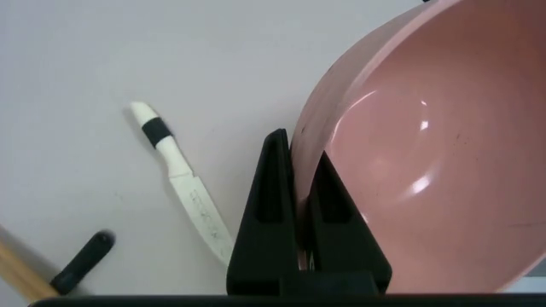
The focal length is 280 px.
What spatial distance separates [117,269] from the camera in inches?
9.73

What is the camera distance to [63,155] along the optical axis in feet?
0.910

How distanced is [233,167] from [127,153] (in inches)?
4.38

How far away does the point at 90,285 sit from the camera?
23.7 cm

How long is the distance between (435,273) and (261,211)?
0.122 m

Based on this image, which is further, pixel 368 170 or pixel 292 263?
pixel 368 170

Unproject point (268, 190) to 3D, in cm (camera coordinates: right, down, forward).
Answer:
(-0.1, 1.1, 8.8)

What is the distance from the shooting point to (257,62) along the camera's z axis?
39.1 cm

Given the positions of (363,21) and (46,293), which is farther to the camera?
(363,21)

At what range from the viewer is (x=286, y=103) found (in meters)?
0.372

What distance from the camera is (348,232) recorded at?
7.2cm

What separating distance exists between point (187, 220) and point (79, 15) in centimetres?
30.1

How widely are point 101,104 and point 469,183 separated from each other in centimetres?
34.6

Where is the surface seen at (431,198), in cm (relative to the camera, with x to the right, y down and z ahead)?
(9.2, 2.4, 16.3)

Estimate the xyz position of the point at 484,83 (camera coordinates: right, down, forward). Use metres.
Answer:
(0.106, -0.037, 0.140)

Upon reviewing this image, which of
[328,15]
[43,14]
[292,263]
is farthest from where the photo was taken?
[328,15]

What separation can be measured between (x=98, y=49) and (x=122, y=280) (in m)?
0.270

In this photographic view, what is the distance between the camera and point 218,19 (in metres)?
0.410

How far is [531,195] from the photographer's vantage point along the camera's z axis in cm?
14.2

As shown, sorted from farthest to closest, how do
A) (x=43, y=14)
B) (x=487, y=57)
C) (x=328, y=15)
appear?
(x=328, y=15) → (x=43, y=14) → (x=487, y=57)

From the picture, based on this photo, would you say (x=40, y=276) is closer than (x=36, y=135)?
Yes

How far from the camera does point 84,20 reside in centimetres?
35.4

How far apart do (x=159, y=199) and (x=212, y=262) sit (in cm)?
8.2
